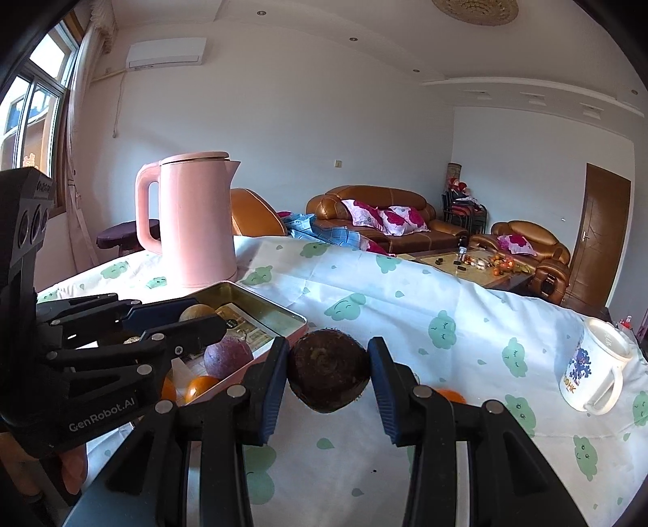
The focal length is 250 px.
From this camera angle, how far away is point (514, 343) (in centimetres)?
27.6

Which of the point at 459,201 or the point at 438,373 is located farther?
the point at 459,201

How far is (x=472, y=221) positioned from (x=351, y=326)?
3829 mm

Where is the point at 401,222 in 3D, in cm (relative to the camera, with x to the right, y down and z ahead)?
(83.6, -63.2, 264.4)

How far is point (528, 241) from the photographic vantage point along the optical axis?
258.7 centimetres

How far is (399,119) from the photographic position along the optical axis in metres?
2.96

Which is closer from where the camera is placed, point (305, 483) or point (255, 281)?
point (305, 483)

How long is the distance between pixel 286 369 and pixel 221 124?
2598 mm

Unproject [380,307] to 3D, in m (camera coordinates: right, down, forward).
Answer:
(0.078, 0.041, 0.360)

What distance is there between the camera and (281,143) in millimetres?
2337

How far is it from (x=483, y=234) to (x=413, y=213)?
3.676 feet

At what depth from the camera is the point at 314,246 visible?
45.2 cm

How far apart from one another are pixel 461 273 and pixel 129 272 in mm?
1688

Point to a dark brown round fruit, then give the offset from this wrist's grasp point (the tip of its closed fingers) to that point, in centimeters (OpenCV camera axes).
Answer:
(329, 377), offset (0.0, 0.7, -2.5)

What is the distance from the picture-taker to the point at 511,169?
2914 millimetres

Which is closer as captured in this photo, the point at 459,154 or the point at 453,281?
the point at 453,281

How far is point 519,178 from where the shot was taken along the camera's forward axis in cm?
282.9

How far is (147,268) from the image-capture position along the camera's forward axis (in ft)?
1.37
